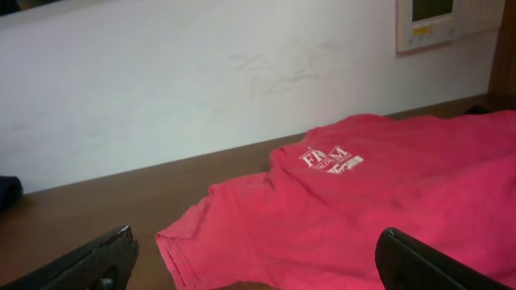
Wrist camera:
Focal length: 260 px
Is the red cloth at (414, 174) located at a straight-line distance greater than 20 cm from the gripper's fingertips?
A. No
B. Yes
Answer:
B. Yes
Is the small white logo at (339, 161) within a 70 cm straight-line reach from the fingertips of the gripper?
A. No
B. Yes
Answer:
B. Yes
